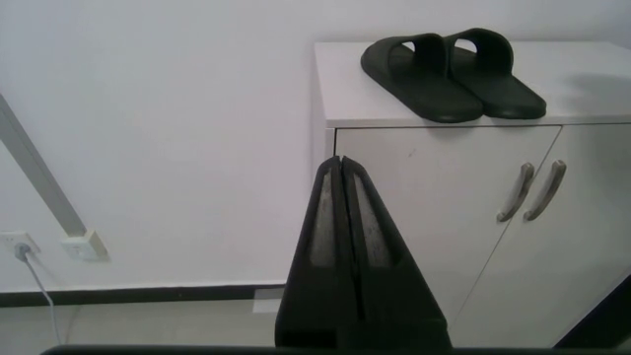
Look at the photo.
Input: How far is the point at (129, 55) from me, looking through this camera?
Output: 51 cm
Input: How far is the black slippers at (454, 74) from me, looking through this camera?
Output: 36 cm
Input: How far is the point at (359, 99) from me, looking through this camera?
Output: 33 cm
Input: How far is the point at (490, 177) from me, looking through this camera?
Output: 36 cm
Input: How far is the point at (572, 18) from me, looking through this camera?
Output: 54 cm
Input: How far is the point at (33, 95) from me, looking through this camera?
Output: 54 cm
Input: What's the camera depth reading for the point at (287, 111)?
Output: 58 cm
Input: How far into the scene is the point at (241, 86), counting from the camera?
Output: 55 cm
